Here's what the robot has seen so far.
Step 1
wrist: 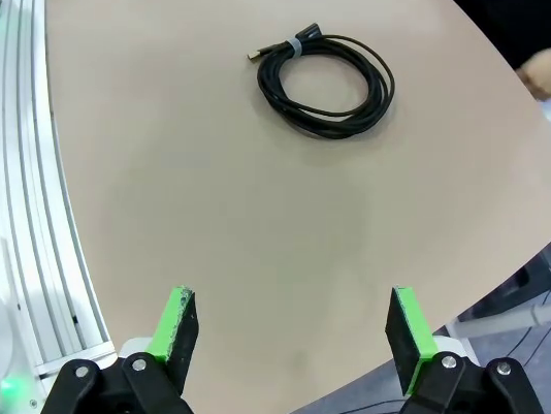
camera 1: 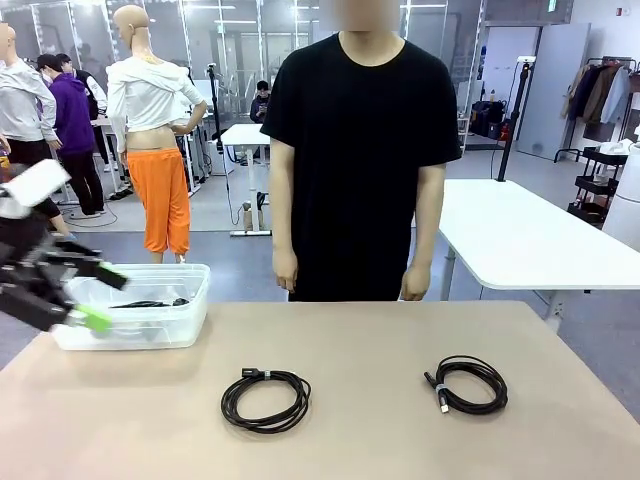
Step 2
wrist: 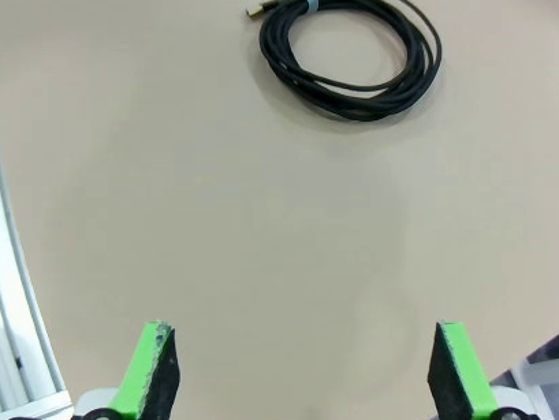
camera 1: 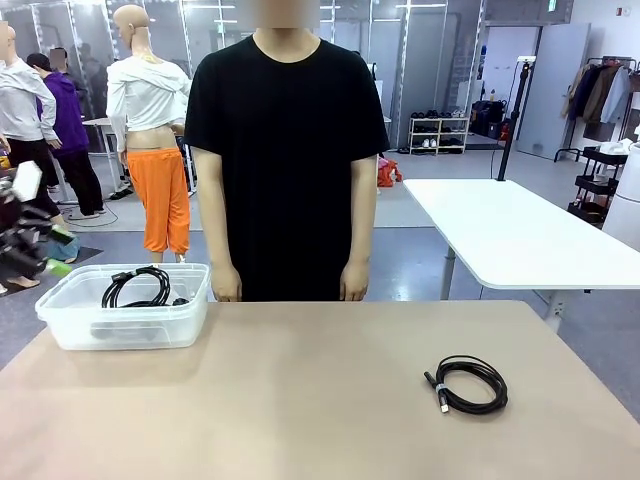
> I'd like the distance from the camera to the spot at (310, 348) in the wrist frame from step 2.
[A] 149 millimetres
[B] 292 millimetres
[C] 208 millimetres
B
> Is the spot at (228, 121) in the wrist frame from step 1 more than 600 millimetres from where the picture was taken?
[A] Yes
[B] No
B
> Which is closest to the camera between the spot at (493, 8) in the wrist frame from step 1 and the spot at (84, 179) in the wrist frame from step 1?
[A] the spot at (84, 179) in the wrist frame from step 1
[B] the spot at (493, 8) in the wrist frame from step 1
A
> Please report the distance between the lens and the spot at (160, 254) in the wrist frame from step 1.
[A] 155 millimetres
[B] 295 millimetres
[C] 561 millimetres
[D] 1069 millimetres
B
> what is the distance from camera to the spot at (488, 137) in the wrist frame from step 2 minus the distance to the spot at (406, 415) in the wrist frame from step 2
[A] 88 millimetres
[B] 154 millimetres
A
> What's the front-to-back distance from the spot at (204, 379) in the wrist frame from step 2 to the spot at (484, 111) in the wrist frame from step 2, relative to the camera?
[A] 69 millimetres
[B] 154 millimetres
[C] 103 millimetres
C
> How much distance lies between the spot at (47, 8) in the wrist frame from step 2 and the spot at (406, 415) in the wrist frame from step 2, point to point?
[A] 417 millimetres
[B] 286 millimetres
A
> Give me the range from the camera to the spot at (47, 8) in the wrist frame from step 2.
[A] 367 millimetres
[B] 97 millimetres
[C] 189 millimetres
A
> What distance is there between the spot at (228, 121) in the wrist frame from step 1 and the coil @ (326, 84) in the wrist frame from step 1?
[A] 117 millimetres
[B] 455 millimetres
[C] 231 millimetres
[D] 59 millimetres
A
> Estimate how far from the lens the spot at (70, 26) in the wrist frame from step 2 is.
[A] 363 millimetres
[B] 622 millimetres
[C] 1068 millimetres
A
